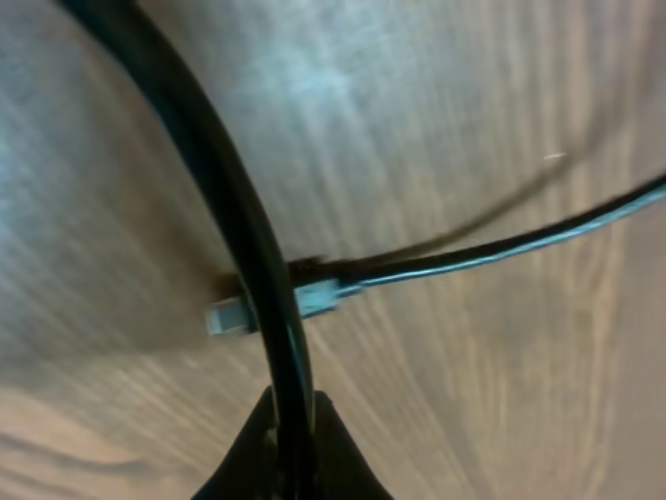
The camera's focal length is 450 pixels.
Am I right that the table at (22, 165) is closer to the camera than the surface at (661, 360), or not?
yes
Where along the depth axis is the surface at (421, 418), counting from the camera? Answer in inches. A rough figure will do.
roughly 7 inches
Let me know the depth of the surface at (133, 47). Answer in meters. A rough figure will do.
roughly 0.07 meters
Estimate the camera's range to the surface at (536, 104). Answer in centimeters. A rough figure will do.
roughly 10 centimeters
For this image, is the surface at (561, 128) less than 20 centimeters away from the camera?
yes
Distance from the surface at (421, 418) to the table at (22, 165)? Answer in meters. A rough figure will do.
roughly 0.15 meters
